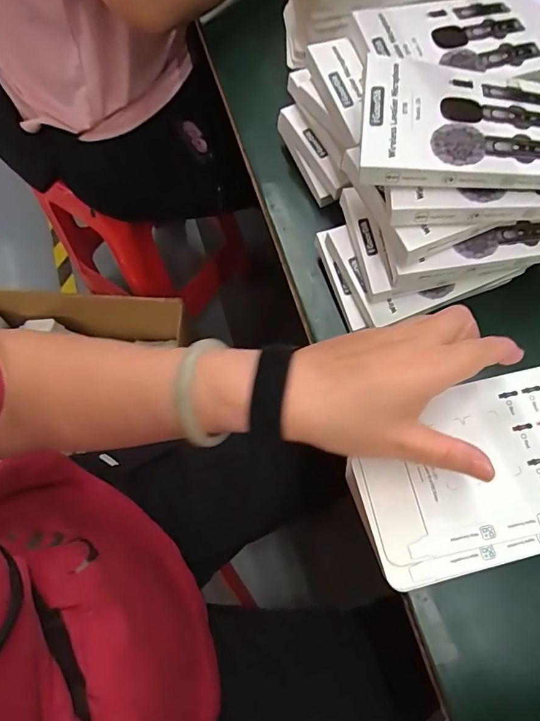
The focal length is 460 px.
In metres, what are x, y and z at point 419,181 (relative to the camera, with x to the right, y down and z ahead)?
(0.103, -0.116, 0.332)

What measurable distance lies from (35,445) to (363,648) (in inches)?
19.11

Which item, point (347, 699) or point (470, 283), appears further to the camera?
point (347, 699)

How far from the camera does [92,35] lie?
2.176 ft

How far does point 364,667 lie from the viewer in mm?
536

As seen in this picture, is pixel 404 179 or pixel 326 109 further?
pixel 326 109

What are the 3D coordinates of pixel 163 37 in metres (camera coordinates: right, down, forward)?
(-0.134, -0.410, 0.704)

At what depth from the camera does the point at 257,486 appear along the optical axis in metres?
0.496

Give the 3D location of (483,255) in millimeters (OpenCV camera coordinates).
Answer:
(167, -76, 366)

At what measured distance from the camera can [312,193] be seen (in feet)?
1.682

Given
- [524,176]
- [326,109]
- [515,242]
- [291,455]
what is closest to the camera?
[524,176]

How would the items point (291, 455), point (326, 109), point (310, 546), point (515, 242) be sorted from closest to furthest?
point (515, 242)
point (326, 109)
point (291, 455)
point (310, 546)

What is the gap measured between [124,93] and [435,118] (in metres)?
0.528

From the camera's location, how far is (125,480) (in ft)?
1.607

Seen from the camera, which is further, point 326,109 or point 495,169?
point 326,109

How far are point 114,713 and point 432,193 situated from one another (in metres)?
0.421

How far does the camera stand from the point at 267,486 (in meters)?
0.497

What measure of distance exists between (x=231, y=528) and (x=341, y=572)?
506 mm

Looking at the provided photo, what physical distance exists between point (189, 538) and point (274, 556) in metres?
0.515

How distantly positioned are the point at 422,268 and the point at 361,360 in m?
0.132

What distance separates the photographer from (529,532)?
0.905 ft

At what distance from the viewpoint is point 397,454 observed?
0.273m

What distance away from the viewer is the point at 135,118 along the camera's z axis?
0.768 m
